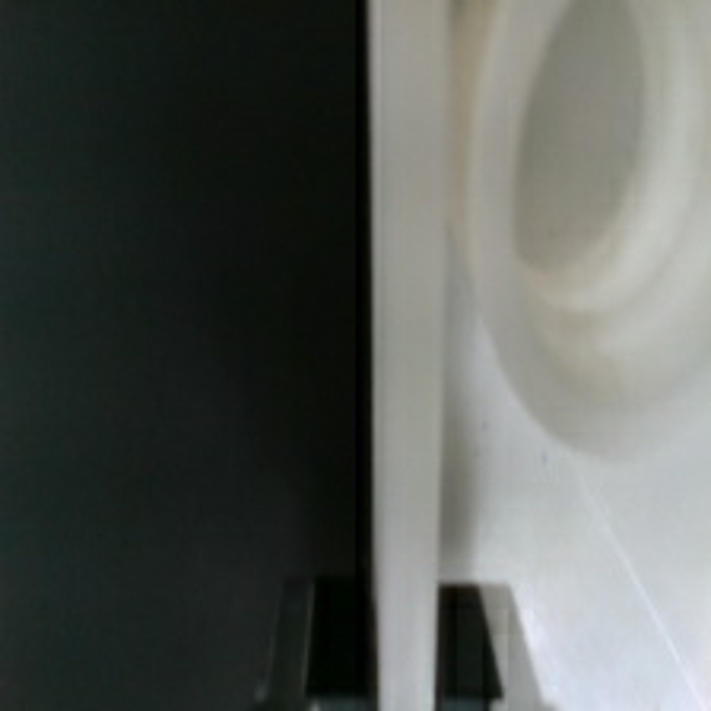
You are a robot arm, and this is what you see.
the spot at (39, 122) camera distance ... 3.6 inches
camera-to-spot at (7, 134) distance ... 3.7 inches
